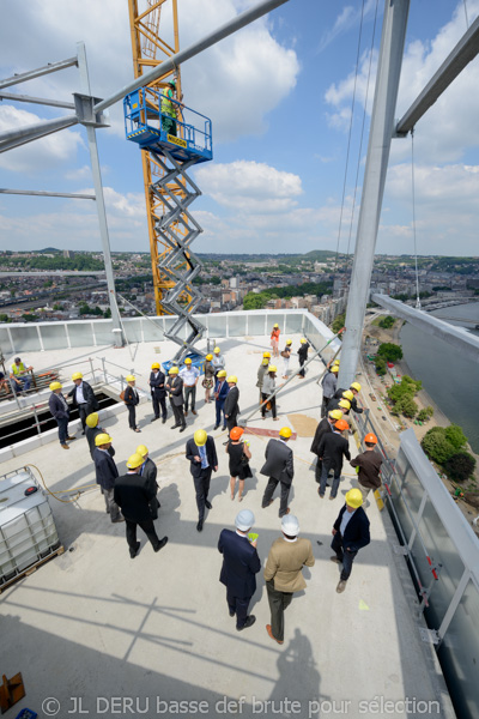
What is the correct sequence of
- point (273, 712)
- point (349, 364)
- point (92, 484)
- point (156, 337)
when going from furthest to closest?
1. point (156, 337)
2. point (349, 364)
3. point (92, 484)
4. point (273, 712)

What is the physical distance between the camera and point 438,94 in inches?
217

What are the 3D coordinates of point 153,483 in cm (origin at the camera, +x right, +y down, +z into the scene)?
(-136, 197, 473)

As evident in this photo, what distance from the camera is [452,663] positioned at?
3453mm

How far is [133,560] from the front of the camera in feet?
15.6

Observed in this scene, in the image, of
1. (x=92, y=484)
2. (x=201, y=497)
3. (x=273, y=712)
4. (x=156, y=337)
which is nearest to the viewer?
(x=273, y=712)

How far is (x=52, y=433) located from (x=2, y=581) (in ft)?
13.5

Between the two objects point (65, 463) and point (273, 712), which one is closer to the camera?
point (273, 712)

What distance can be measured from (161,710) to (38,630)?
6.26 feet

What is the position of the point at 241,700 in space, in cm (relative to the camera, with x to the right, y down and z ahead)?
(2, 365, 319)

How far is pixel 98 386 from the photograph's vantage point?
11000 mm

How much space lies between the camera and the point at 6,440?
10.8 m

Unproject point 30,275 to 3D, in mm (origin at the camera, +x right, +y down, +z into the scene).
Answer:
(-7851, -3172, 11164)

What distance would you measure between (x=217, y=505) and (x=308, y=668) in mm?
2753

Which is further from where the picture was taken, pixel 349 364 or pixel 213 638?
pixel 349 364

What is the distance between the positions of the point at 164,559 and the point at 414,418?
214 ft

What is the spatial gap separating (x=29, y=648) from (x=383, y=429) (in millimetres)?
59556

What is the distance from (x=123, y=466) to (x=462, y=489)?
5152 cm

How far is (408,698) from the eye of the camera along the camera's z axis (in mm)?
3207

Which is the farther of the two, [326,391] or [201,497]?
[326,391]

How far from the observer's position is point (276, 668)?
3.44 metres

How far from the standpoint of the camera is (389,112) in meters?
6.38

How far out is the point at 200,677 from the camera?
3.37 metres
